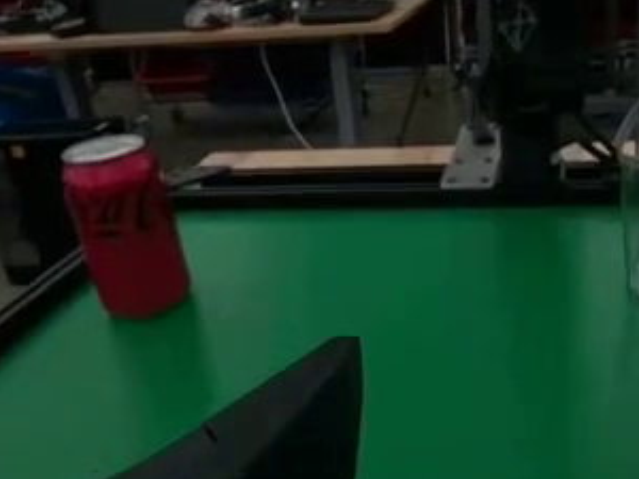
Work out whether the spot at pixel x=444, y=467 or the spot at pixel x=269, y=241 is the more distant one.
spot at pixel x=269, y=241
From the spot at pixel x=480, y=380, how far is the spot at pixel x=269, y=241? In cm, please. Round it. Number only.
28
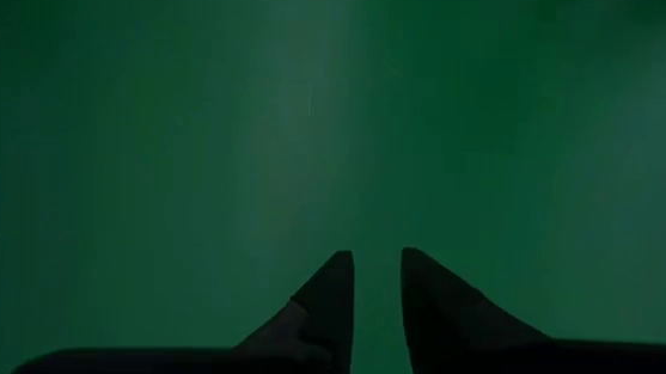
From the spot at pixel x=568, y=257, how far is the spot at pixel x=434, y=17? In cm, please. Round it. Number only.
19
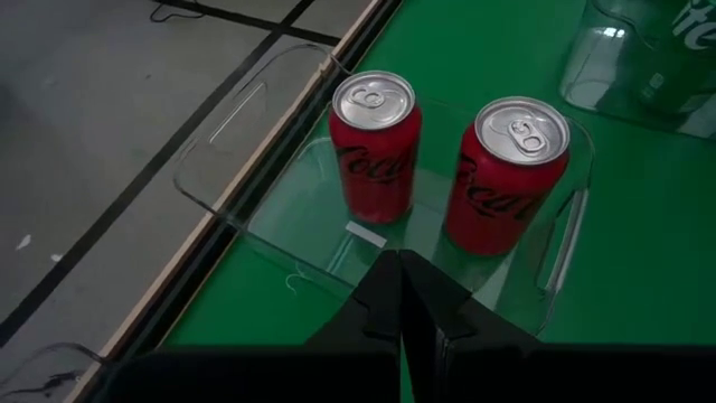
From the spot at pixel x=122, y=219, how far is the spot at pixel x=520, y=277? In cm, please. Round it. Number only.
155
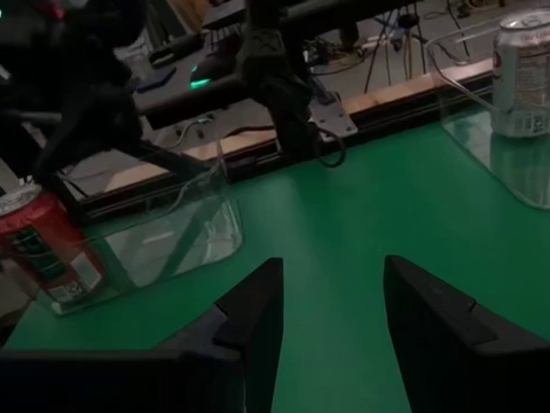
From the spot at pixel x=448, y=165, how far is the spot at pixel x=103, y=148? In cm, please. Round it. Number only.
38
